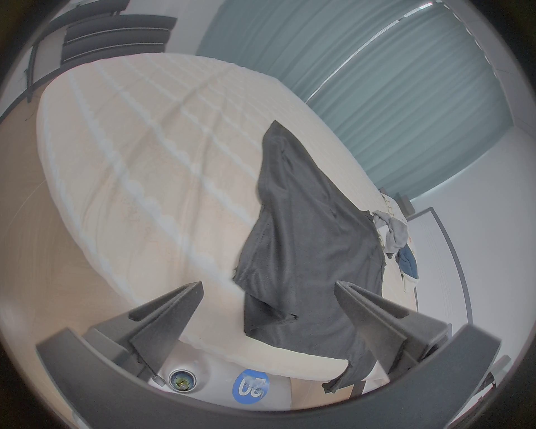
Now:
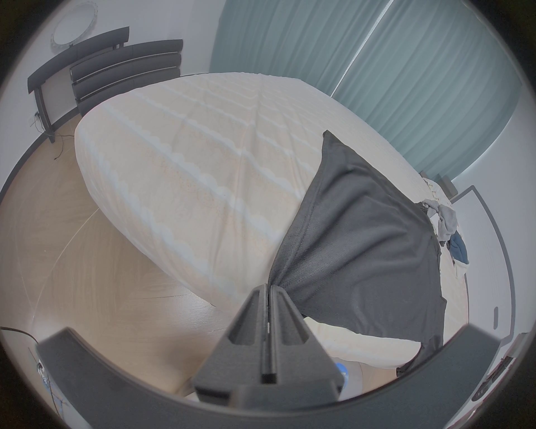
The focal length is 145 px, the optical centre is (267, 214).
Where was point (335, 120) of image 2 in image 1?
[291, 117]
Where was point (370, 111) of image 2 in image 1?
[341, 122]
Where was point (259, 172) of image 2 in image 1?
[159, 142]
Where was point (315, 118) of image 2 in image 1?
[267, 110]
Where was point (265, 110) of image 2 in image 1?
[208, 92]
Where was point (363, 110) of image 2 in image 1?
[334, 121]
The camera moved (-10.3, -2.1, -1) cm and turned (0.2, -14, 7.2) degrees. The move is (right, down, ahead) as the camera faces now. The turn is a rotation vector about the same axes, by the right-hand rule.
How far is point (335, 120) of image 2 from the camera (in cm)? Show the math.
Match in image 1: (291, 117)
Lens distortion: too large to triangulate
Depth by eye ~ 49.4 cm
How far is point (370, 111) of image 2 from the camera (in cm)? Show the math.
Match in image 1: (341, 122)
Lens distortion: too large to triangulate
Depth by eye ~ 103.7 cm
